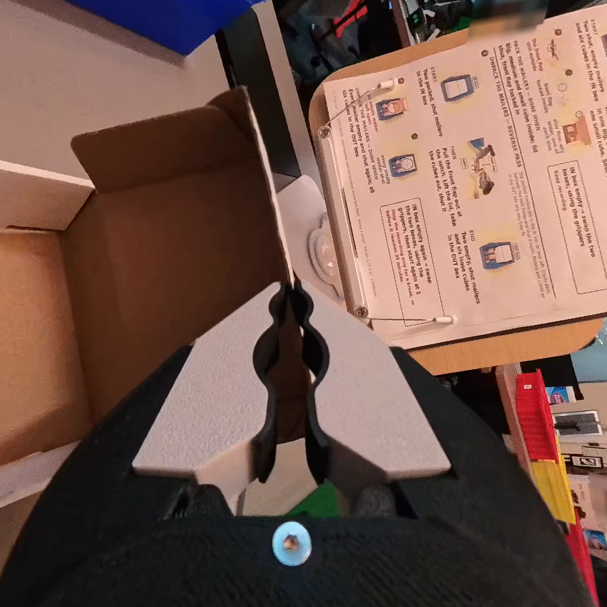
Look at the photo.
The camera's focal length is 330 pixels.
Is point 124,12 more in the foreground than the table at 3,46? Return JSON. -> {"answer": false}
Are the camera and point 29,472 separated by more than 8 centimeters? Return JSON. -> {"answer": true}
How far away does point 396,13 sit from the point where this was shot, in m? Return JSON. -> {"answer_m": 1.420}
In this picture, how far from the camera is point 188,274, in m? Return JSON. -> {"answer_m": 0.186}
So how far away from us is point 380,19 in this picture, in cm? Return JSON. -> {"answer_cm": 161.3}
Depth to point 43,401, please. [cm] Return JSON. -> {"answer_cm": 19.3}
